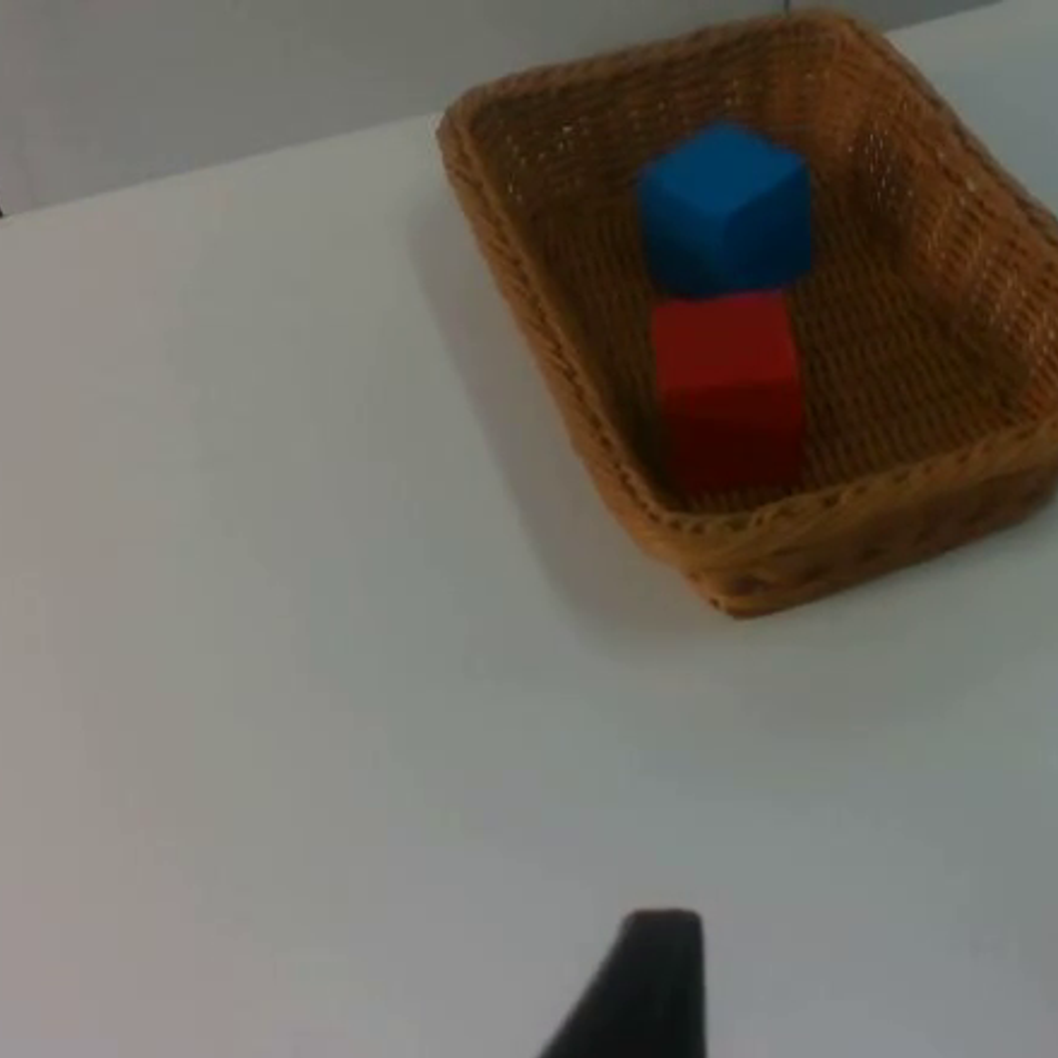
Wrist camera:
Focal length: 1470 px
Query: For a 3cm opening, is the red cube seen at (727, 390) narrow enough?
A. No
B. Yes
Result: A. No
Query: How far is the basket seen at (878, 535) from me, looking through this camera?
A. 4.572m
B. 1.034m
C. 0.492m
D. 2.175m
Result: C. 0.492m
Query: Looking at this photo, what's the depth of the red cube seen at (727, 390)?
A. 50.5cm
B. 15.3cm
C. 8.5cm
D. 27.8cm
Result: A. 50.5cm
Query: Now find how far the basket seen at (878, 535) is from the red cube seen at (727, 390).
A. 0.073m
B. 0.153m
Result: A. 0.073m
